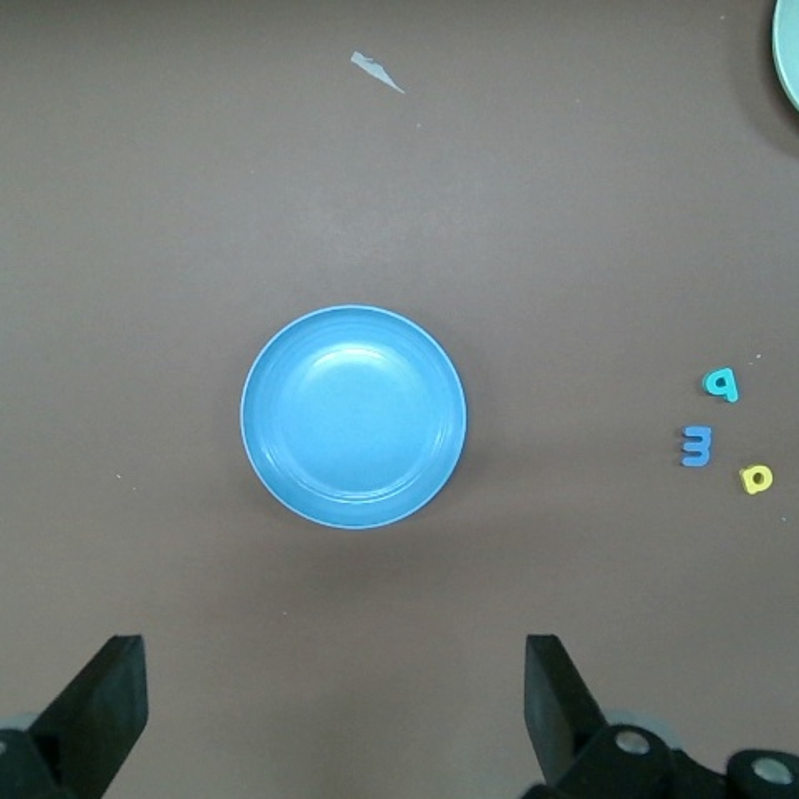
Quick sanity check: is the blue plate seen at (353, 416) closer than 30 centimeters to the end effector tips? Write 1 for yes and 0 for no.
0
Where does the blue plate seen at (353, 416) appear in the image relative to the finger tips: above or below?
above
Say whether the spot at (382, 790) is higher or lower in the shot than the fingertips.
lower
